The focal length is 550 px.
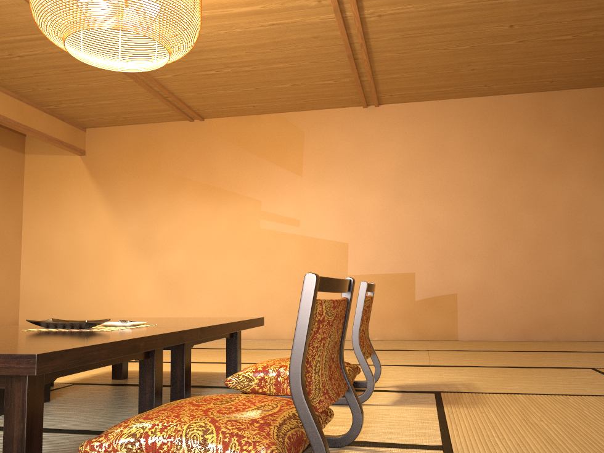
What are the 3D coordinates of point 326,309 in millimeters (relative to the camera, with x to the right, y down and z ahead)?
(65, 222, 1460)

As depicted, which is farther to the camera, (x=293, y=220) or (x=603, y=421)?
(x=293, y=220)

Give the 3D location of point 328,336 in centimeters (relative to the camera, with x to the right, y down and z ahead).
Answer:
(7, 30, 150)

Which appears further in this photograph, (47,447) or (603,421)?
(603,421)

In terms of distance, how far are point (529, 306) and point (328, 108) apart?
2.93 m

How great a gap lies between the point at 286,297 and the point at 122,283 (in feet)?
6.40

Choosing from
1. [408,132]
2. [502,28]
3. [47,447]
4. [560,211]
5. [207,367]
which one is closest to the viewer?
[47,447]

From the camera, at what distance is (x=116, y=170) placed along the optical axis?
21.3 ft

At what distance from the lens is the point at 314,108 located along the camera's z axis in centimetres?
601

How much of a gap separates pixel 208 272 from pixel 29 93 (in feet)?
8.34

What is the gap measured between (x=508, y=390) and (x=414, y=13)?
2701mm

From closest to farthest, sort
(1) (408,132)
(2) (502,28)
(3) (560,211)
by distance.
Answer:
1. (2) (502,28)
2. (3) (560,211)
3. (1) (408,132)

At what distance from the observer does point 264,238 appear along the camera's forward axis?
19.7 ft

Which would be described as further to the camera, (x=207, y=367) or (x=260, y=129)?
(x=260, y=129)

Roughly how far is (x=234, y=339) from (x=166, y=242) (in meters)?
3.40

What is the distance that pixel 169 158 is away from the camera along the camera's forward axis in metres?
6.36

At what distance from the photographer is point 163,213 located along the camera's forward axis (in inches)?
248

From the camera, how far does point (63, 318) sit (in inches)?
252

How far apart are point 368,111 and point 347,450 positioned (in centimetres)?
469

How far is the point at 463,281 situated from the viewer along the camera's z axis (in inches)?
217

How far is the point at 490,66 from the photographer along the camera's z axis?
194 inches

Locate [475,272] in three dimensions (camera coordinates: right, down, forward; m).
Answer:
(1.75, 0.46, 5.50)

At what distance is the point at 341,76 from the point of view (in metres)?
5.12
